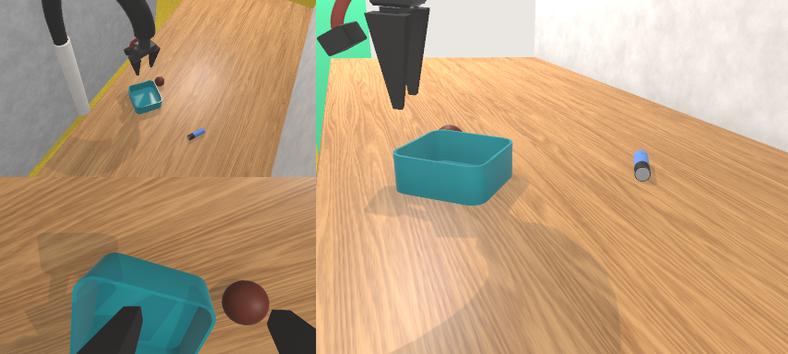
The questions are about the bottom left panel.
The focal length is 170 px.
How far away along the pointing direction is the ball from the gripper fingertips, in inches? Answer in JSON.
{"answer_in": 2.0}
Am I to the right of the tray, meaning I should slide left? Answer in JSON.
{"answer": true}
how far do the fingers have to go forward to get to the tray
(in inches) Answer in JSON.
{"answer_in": 3.2}
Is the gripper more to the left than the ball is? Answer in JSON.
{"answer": true}
